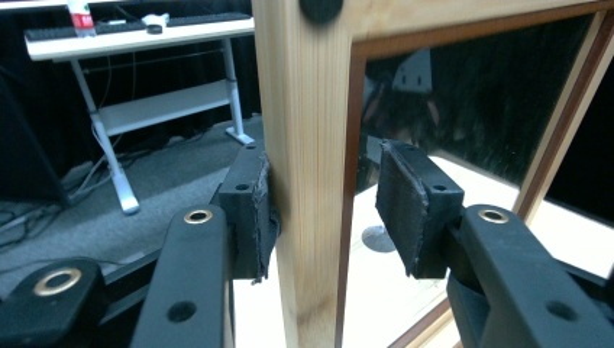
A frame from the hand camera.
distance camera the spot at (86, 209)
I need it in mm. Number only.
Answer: 1510
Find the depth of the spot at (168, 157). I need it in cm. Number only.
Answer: 192.7
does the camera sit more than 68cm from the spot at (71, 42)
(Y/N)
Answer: Y
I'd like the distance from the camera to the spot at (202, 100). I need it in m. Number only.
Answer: 1.884
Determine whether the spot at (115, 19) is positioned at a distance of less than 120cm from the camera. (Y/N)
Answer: N
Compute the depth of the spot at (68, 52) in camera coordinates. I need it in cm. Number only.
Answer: 108.8
